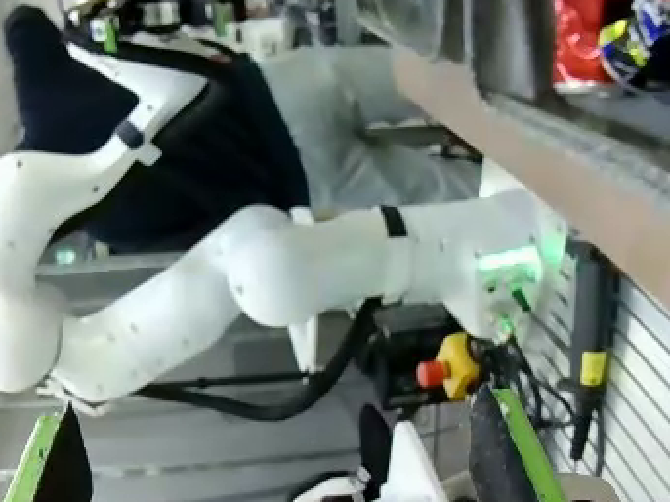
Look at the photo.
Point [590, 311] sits 739 mm from the camera.
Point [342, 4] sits 1751 mm from the camera.
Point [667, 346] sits 651 mm from the camera.
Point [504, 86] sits 519 mm from the camera.
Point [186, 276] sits 843 mm from the camera.
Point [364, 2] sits 830 mm from the camera.
